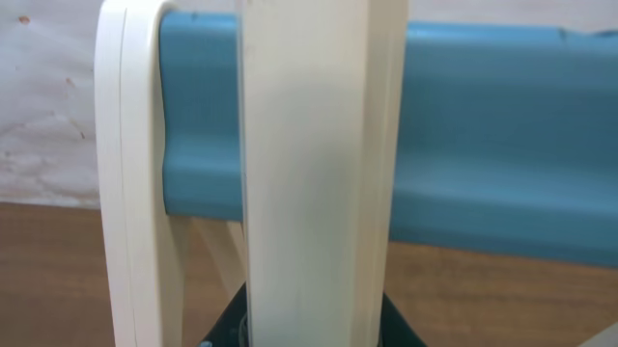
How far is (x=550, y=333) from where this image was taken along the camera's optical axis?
305mm

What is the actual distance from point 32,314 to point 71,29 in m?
0.310

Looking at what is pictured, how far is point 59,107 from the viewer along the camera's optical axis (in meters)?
0.402

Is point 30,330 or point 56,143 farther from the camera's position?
point 56,143

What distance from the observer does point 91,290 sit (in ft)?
1.102

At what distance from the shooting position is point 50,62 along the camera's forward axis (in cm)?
37.8

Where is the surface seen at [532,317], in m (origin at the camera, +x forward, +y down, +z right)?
(0.320, 0.145, 0.230)

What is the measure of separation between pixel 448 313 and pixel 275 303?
32.1 cm

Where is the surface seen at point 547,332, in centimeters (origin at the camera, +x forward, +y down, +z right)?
(30.5, 15.3, 23.4)

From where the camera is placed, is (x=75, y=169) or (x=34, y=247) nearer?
(x=34, y=247)

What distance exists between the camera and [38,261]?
36.9cm

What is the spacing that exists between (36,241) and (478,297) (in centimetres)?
53.7

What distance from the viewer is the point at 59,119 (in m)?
0.408

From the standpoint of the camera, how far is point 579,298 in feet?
1.125

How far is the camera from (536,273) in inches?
14.74

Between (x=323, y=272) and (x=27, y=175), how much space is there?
563 mm

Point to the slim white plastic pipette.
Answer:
(309, 165)

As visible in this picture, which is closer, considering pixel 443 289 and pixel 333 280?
pixel 333 280
